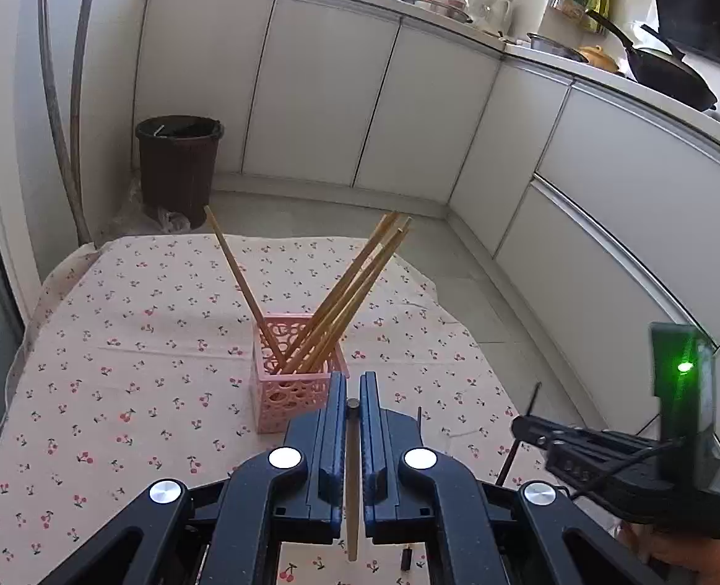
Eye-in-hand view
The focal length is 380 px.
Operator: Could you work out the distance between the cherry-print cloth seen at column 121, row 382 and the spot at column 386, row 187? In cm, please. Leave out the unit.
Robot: 120.4
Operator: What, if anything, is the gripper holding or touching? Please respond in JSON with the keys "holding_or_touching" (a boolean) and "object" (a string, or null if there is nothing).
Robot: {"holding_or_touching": true, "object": "a thin wooden stick"}
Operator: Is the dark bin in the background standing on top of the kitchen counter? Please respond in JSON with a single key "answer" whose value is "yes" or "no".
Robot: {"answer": "no"}
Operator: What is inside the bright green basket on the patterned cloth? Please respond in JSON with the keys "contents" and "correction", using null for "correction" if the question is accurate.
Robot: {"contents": "several wooden sticks", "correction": "The basket is pink, not bright green."}
